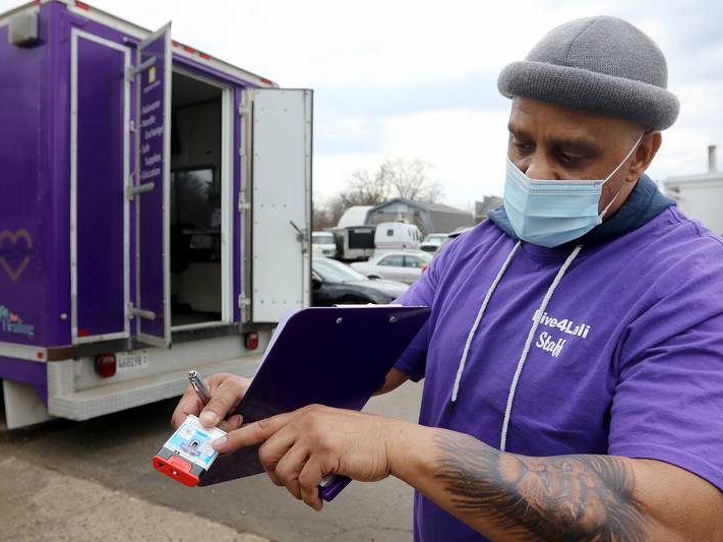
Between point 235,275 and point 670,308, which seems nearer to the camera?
point 670,308

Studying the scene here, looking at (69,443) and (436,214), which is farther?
(436,214)

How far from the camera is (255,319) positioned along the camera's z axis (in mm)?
5570

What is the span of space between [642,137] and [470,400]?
0.62 meters

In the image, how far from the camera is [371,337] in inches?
46.1

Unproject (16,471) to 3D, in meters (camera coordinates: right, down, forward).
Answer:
(-2.37, 1.38, 4.04)

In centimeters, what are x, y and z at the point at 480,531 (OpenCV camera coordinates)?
(18, 39, 89)

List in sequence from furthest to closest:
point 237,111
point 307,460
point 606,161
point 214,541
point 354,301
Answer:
1. point 354,301
2. point 237,111
3. point 214,541
4. point 606,161
5. point 307,460

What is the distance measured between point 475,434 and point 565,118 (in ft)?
2.09

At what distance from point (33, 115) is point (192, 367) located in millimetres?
2365

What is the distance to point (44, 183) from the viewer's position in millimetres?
3957

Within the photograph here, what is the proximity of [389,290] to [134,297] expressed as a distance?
521cm

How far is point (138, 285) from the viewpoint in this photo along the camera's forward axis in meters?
4.49

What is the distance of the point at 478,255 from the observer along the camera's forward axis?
4.76ft

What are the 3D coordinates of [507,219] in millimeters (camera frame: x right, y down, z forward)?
(350, -124, 1446)

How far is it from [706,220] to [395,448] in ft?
41.7

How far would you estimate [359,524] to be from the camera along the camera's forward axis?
3.50m

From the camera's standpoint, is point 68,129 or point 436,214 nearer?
point 68,129

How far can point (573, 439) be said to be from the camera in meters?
1.04

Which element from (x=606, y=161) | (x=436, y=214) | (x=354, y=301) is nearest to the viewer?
(x=606, y=161)

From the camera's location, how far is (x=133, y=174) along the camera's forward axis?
441 centimetres

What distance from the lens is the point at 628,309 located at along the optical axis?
102 cm

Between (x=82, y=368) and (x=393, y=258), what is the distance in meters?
14.7
